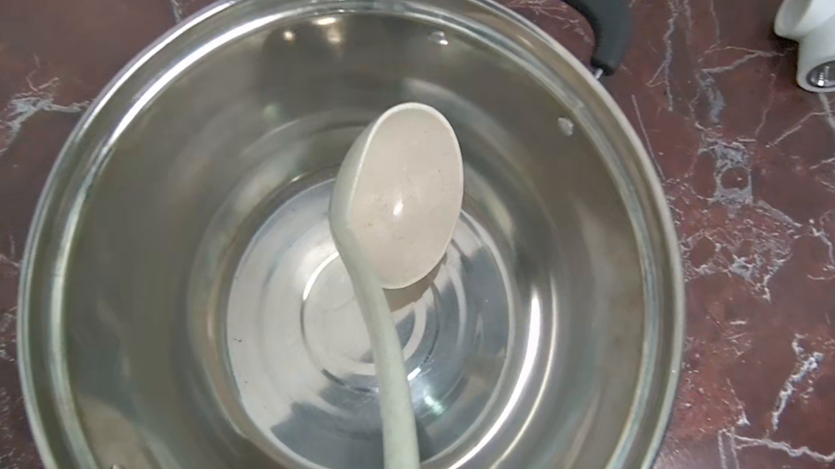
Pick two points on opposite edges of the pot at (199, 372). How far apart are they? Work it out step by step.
Actual size ≈ 25.8 cm
Edge pixels: (21, 379), (676, 243)
Apparent size = √((676 - 21)² + (379 - 243)²) = 669 px
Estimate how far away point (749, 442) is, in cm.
30.5
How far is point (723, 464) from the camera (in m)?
0.302
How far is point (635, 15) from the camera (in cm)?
36.3
